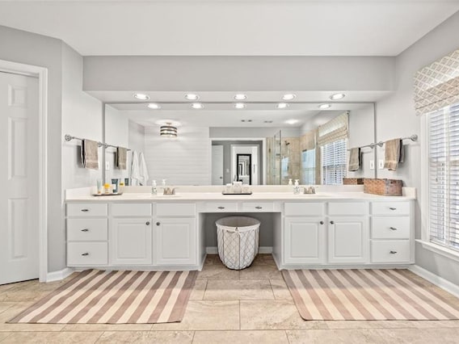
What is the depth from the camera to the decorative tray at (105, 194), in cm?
292.2
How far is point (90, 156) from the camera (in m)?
2.695
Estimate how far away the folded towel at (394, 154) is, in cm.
264.1
